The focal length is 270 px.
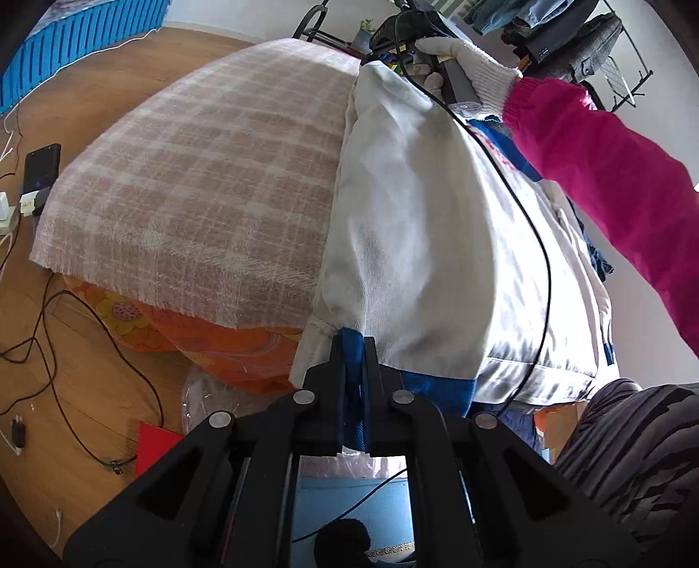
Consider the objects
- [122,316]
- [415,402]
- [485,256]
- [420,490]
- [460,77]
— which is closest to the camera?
[420,490]

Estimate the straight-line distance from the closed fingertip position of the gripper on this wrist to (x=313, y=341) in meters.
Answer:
0.020

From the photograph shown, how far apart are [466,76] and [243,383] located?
476 millimetres

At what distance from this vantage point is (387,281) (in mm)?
144

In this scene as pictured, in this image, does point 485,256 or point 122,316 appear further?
point 122,316

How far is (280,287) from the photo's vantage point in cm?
13.9

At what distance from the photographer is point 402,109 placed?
23.1 centimetres

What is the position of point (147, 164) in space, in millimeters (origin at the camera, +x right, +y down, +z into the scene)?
(-140, -78, 137)

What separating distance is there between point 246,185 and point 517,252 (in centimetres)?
27.4

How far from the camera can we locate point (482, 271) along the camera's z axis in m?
0.159

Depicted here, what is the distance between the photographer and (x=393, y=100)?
23.4 cm

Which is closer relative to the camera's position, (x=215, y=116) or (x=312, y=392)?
(x=312, y=392)

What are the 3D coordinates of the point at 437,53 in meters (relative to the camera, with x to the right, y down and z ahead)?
(0.095, -0.240, 0.204)

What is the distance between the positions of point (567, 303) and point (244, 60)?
587 mm

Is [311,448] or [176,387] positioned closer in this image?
[311,448]

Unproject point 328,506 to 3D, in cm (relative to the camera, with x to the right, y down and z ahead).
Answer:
(-3.3, 37.4, 32.1)

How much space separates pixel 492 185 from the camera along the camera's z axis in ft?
1.069

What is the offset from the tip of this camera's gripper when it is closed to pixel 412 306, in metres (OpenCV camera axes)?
(0.036, -0.018, 0.017)

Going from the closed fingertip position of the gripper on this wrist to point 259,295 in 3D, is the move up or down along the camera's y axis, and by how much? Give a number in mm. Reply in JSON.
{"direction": "up", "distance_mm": 25}

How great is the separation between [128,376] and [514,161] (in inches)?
37.10

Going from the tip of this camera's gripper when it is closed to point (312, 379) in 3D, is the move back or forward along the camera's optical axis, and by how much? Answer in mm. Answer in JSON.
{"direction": "back", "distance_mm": 43}

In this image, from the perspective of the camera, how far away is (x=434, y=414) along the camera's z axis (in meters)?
0.068

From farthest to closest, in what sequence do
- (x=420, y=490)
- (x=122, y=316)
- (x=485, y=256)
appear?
(x=122, y=316) → (x=485, y=256) → (x=420, y=490)

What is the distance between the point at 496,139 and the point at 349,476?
834 mm

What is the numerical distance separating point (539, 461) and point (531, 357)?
0.185 meters

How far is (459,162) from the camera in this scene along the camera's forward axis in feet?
0.671

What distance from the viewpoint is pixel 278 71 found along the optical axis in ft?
0.935
